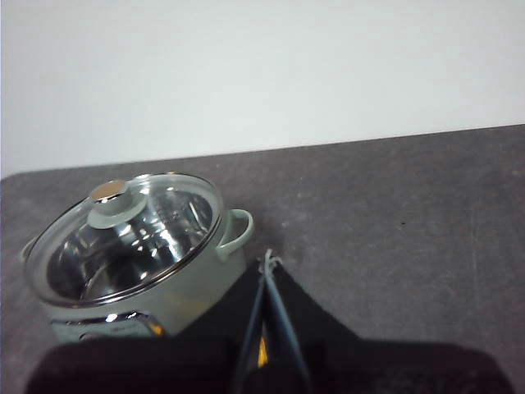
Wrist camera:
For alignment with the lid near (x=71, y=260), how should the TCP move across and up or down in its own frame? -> Go 0.253 meters left and 0.178 meters down.
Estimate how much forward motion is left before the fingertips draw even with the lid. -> Something like 0.310 meters.
